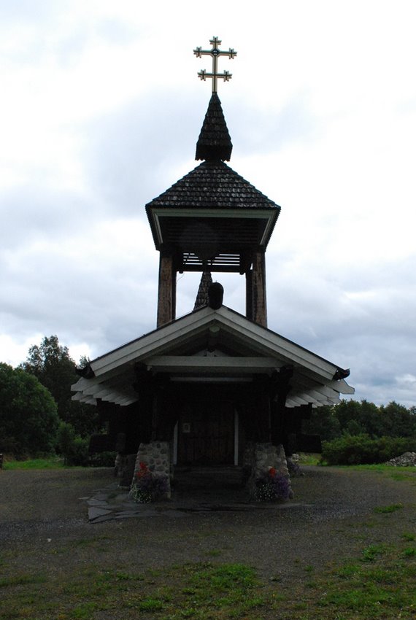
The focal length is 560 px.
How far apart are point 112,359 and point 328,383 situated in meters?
3.73

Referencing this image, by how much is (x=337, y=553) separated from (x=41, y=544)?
12.1 ft

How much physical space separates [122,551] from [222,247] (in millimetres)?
8258

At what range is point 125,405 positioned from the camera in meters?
11.6

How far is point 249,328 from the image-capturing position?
9.04 meters

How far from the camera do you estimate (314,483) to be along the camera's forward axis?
1301 centimetres

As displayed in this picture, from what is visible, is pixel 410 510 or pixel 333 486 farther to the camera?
pixel 333 486

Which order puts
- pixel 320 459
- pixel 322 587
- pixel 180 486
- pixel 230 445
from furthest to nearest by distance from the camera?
pixel 320 459 > pixel 230 445 > pixel 180 486 > pixel 322 587

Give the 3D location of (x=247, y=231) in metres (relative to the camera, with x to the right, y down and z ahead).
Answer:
(0.92, -1.84, 13.11)

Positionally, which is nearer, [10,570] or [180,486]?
[10,570]

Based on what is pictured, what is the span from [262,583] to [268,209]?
8.75 meters

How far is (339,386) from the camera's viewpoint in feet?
31.6

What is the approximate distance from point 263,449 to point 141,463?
2.22 metres

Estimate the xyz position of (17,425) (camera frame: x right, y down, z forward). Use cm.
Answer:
(-1117, 678, 3288)

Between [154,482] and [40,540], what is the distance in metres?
2.81

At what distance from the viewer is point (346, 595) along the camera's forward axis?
474cm

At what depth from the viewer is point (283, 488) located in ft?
33.0

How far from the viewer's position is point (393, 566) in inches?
220

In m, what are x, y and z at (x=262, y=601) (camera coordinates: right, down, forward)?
(0.46, 2.45, 4.68)

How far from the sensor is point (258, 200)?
1273 cm

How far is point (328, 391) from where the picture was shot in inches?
412

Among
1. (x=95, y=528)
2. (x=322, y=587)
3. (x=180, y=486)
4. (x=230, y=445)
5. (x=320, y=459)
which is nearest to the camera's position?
(x=322, y=587)

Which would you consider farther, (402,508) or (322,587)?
(402,508)
